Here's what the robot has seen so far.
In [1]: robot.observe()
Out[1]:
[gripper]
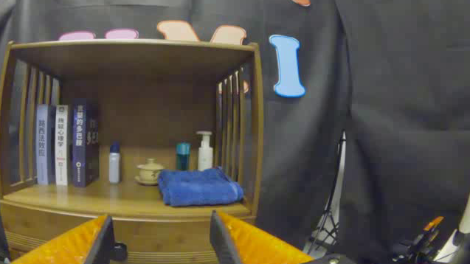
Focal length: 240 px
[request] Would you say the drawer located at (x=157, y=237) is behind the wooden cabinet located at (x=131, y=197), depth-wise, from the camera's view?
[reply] no
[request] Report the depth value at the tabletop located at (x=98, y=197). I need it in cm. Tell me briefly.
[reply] Depth: 46.4 centimetres.
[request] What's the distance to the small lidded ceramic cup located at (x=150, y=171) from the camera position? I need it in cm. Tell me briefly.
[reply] Maybe 62.9 centimetres.
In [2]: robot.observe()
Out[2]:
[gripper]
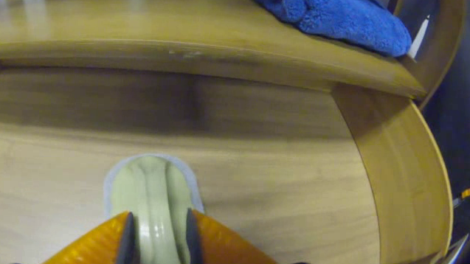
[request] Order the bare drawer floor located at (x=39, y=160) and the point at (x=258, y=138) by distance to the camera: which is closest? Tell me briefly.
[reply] That's the bare drawer floor located at (x=39, y=160).
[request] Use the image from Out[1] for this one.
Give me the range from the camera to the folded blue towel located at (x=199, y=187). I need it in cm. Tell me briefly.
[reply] Depth: 50.1 centimetres.
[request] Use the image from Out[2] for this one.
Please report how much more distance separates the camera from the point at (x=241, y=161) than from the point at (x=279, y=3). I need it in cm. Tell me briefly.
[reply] Depth difference is 4.8 centimetres.
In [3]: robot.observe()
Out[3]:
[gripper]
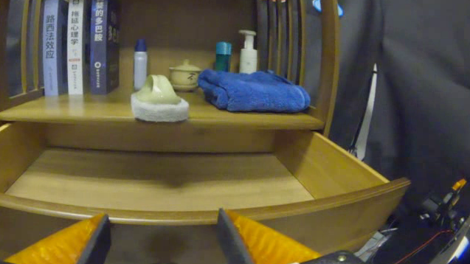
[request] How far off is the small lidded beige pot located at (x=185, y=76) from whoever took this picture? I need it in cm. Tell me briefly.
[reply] 52.6 centimetres, roughly.
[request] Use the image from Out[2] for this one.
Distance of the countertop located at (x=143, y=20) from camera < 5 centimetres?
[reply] no
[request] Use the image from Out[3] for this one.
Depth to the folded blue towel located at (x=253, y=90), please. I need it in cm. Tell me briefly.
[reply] About 39.1 centimetres from the camera.
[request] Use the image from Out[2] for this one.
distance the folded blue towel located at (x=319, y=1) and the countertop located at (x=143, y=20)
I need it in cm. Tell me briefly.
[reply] The distance is about 13.2 centimetres.
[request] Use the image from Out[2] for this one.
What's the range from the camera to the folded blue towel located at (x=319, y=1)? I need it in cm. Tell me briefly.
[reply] Estimated at 15.1 centimetres.
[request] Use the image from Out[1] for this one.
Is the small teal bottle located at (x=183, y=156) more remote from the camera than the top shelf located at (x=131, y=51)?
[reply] yes
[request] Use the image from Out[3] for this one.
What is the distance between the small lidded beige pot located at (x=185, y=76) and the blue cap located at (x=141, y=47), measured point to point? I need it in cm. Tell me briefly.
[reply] approx 13.1 centimetres
